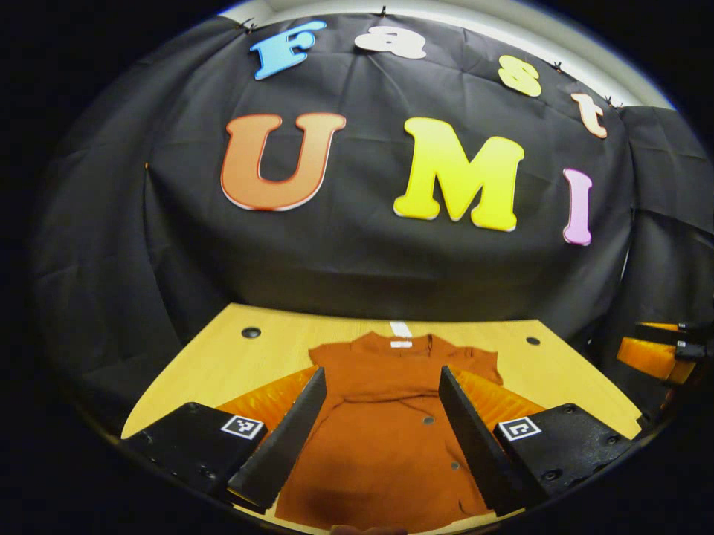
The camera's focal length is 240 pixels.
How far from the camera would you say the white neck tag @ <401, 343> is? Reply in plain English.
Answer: 59.1 cm from the camera.
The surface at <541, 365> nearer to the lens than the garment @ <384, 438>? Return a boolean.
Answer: False
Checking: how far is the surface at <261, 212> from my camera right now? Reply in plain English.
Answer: 55.7 cm, roughly.
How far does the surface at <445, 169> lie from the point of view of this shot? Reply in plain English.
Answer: About 52.0 cm.
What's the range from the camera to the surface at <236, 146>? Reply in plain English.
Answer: 50.1 cm or so.
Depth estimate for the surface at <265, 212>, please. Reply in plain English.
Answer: Estimated at 55.8 cm.
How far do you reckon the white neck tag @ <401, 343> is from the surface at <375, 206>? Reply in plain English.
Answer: Around 40.6 cm, point to point.
